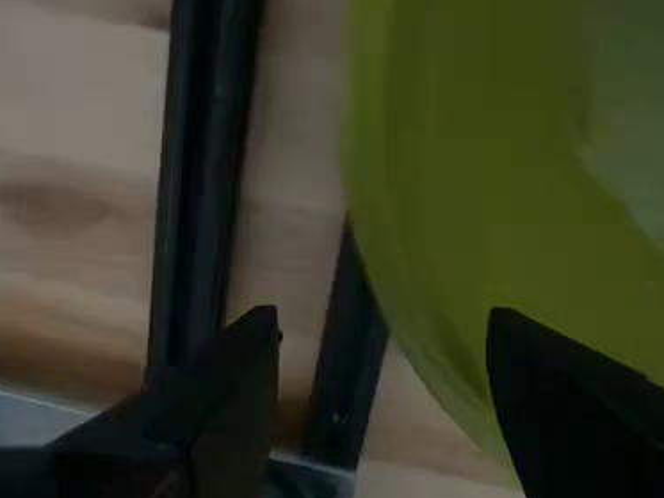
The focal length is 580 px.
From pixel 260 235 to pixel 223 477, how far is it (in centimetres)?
12.6

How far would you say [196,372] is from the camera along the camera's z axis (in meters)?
0.079

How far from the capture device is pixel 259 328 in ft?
0.315

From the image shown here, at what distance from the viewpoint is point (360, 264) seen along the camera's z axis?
17.9 centimetres

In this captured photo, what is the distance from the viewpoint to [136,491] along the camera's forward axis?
46 mm

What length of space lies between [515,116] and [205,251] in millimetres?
103

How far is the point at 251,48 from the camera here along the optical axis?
166 millimetres

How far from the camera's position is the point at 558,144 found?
0.172 m

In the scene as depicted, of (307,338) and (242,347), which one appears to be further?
(307,338)

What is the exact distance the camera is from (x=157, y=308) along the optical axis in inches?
7.56

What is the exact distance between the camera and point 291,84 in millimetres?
173

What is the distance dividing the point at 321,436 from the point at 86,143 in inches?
4.93

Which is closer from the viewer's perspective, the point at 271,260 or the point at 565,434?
the point at 565,434

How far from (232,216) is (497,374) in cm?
10.5

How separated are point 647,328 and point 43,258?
20.4cm

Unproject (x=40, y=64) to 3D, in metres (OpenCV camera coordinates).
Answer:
(-0.092, -0.058, 0.181)

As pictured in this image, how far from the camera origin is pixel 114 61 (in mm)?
177

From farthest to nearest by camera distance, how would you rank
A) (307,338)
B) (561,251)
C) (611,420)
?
(307,338) → (561,251) → (611,420)

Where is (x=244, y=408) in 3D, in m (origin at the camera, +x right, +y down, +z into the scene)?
(-0.012, 0.021, 0.077)

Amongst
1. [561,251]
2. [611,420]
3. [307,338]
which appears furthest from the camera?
[307,338]

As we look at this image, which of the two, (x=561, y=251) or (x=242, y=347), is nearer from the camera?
(x=242, y=347)

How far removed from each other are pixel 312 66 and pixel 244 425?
12.2 centimetres

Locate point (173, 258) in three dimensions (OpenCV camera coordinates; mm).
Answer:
(-50, 3, 185)
